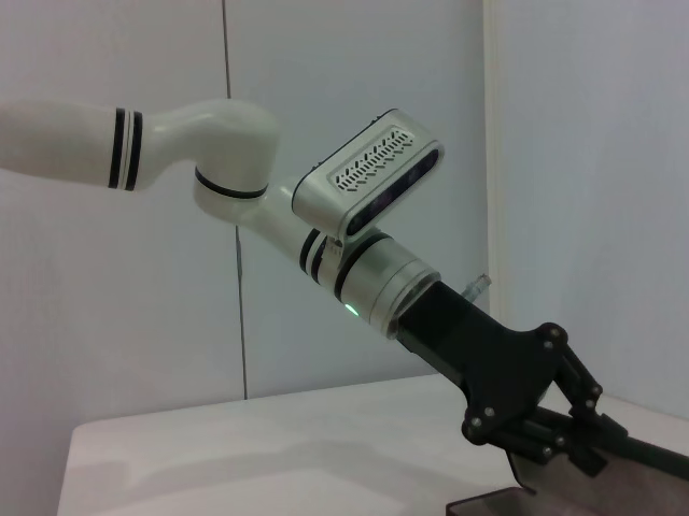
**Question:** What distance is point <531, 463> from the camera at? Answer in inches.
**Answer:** 15.8 inches, roughly.

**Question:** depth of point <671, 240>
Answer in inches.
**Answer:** About 26.4 inches from the camera.

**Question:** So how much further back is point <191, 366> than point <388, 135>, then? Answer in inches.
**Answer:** Roughly 15.5 inches.

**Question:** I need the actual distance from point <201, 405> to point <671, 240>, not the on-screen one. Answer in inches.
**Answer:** Around 22.3 inches.

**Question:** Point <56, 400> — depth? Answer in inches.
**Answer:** Its depth is about 29.5 inches.

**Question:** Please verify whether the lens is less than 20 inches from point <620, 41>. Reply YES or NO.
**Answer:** NO

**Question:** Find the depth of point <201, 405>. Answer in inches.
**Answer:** Roughly 31.9 inches from the viewpoint.

